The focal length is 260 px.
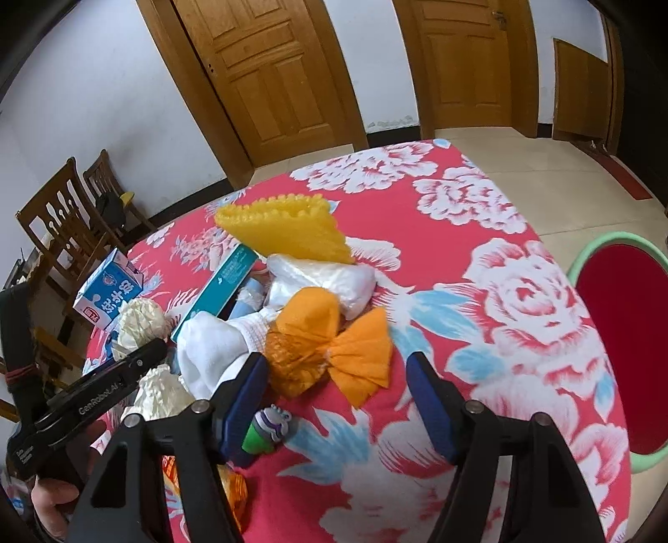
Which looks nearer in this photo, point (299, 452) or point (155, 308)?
point (299, 452)

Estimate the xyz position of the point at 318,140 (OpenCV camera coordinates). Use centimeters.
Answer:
(-11.4, -106.8, 160.8)

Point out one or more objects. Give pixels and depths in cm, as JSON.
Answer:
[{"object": "crumpled orange wrapper", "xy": [330, 346], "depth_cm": 12.7}, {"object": "small green toy", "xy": [266, 430], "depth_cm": 11.8}]

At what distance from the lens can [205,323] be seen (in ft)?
0.399

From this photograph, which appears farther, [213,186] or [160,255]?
[213,186]

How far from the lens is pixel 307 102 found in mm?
1368

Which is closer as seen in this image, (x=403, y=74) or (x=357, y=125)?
(x=403, y=74)

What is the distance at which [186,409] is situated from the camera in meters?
0.070

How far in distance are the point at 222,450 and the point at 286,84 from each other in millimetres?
1861

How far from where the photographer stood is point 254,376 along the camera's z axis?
3.87 inches

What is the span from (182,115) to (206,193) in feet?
2.141

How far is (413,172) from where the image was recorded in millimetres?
247

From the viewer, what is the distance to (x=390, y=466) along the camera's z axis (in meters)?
0.105

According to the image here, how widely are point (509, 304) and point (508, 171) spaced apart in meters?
1.394

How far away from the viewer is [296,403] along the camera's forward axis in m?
0.140

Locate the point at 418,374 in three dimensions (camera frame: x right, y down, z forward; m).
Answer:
(0.036, 0.036, 0.101)

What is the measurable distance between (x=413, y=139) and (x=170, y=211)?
1.925 m

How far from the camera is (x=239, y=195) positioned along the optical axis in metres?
0.331
